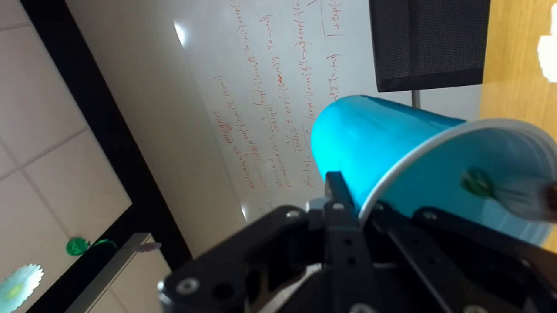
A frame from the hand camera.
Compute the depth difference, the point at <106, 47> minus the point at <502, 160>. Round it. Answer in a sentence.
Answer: Behind the point at <502, 160>, at a greater camera distance, sits the point at <106, 47>, by 2.0 m.
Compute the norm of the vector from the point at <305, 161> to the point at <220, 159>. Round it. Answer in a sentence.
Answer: The direct distance between the point at <305, 161> and the point at <220, 159> works out to 0.7 m.
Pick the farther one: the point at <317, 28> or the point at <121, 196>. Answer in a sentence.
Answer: Between the point at <317, 28> and the point at <121, 196>, the greater distance from the camera belongs to the point at <121, 196>.
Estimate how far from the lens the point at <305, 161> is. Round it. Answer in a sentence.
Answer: The point at <305, 161> appears at a camera distance of 2.0 m.
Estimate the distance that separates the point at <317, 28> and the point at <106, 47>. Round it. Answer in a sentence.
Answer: The vector from the point at <317, 28> to the point at <106, 47> has a length of 1.5 m.
